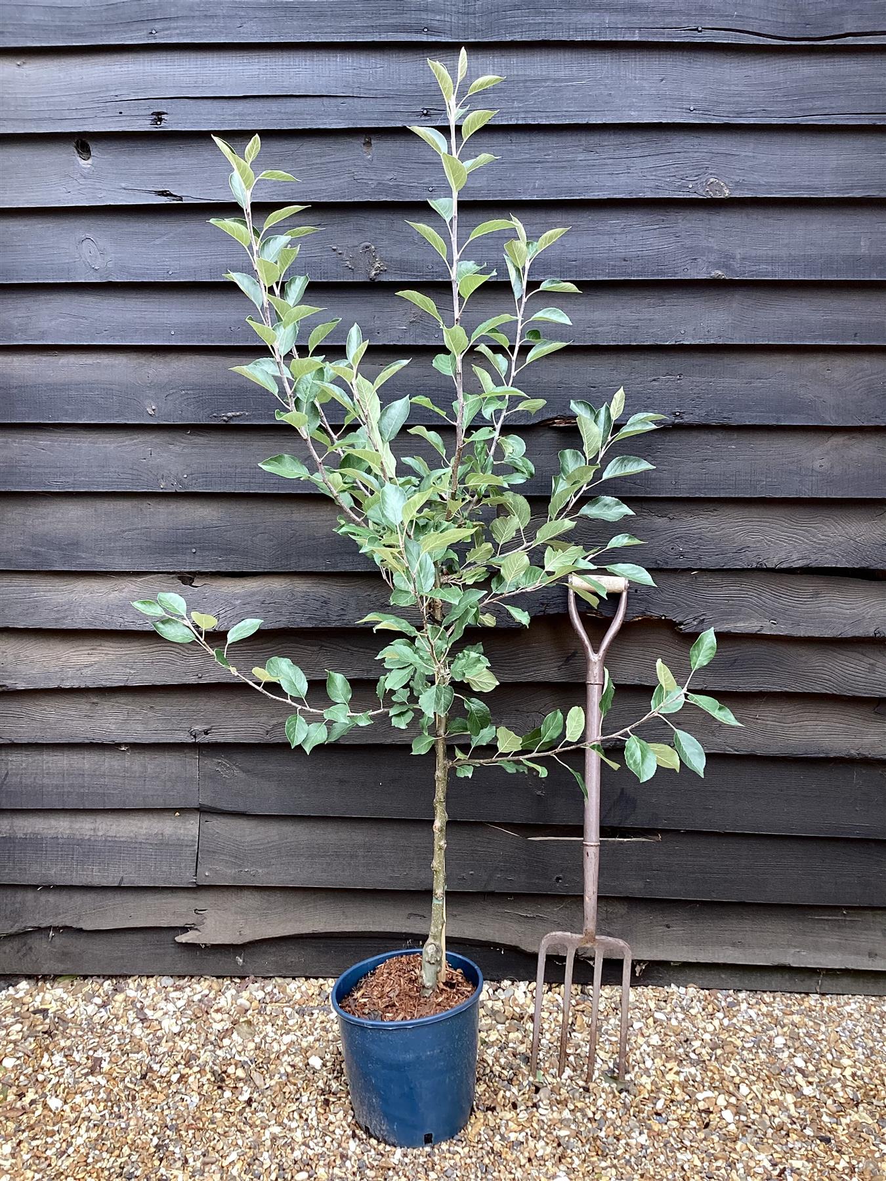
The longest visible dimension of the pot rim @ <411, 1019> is 0.3 m.
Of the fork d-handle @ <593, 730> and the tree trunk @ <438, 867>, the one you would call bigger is the fork d-handle.
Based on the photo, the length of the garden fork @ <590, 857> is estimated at 1.0 m.
